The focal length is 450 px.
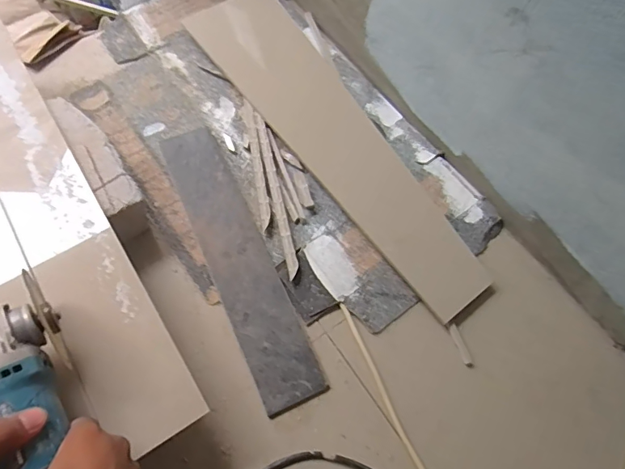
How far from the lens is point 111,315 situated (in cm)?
46.5

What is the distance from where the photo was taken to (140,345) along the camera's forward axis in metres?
0.46

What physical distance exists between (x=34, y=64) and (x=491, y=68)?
25.63 inches

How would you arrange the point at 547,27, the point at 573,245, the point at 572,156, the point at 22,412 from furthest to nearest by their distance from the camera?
1. the point at 573,245
2. the point at 572,156
3. the point at 547,27
4. the point at 22,412

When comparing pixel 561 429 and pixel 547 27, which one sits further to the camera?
pixel 561 429

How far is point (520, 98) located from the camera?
493 mm

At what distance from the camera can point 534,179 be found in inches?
20.86

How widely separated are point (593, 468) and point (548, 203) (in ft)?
0.97

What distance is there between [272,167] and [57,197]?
0.26m

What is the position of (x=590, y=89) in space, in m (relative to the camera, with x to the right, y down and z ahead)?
(0.259, -0.135, 0.422)

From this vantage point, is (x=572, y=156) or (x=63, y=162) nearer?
(x=572, y=156)

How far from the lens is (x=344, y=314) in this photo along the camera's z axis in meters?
0.56

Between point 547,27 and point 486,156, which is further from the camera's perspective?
point 486,156

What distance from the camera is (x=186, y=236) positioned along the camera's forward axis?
1.941ft

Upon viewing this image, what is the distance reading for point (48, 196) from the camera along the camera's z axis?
0.52 m

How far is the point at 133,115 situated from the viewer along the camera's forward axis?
66.6 cm

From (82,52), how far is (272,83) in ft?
1.27

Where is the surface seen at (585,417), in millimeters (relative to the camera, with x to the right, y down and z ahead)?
(310, 208, 513)

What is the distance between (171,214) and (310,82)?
0.49 meters

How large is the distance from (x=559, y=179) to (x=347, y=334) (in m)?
0.30

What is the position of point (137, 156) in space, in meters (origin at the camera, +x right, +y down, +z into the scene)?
(-0.244, -0.109, 0.633)

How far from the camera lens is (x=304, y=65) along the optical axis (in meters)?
0.94

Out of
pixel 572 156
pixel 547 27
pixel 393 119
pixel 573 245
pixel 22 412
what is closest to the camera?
pixel 22 412
